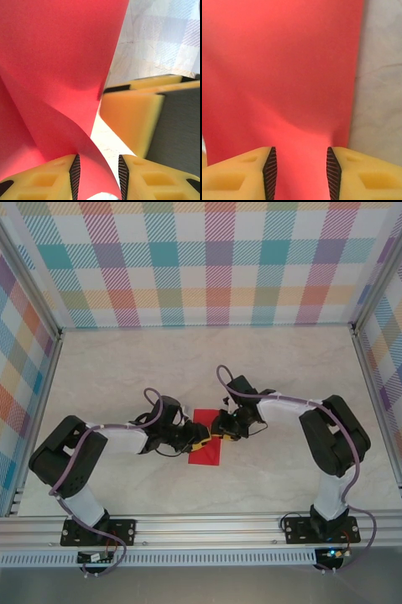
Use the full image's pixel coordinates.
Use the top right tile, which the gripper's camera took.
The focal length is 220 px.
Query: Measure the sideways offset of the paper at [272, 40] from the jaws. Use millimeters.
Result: 12 millimeters left
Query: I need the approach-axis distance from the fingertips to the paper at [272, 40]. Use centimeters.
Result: 2.0 centimeters
